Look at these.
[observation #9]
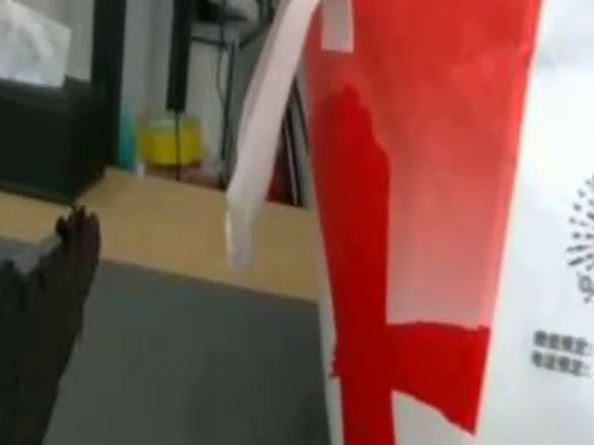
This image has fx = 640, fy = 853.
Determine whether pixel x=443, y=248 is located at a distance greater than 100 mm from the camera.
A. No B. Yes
B.
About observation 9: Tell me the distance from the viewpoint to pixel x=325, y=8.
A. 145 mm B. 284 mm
B.
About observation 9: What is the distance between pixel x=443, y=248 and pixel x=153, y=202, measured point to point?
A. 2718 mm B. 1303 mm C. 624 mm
C.
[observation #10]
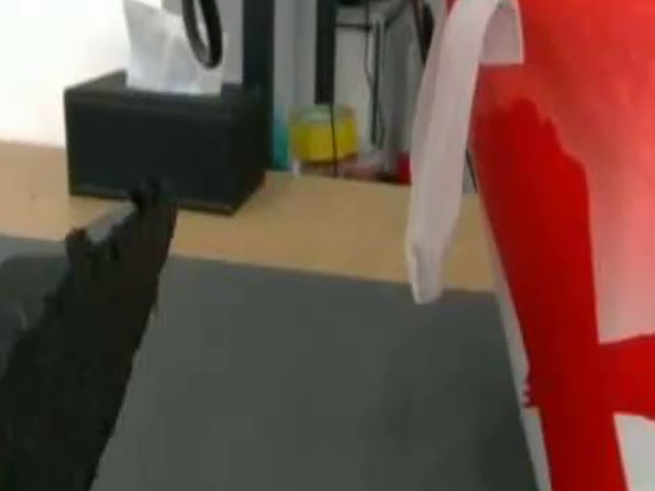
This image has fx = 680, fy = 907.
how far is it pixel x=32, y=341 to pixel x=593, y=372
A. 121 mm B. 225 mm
B.
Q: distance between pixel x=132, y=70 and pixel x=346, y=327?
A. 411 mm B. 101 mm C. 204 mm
A.
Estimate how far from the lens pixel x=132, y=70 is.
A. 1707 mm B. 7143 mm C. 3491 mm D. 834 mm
D.
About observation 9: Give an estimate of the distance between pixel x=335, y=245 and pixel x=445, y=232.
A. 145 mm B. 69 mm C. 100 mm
B.
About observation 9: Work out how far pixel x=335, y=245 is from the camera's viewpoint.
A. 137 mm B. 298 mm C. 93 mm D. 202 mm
B.
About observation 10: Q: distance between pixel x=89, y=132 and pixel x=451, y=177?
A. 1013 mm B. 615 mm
B.
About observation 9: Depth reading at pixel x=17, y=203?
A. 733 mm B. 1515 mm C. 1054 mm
A.
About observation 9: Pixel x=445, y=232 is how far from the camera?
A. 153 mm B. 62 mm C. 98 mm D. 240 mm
D.
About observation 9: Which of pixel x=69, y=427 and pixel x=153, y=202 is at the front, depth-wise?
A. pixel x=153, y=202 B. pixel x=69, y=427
B.
